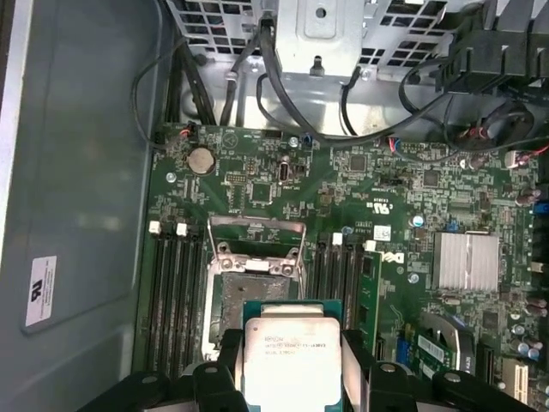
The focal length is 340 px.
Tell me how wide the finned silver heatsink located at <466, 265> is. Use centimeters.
5 cm

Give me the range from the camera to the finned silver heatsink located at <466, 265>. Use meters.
0.25 m

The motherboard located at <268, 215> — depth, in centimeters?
27 cm

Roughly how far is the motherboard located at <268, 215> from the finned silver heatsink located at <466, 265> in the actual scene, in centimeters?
15 cm

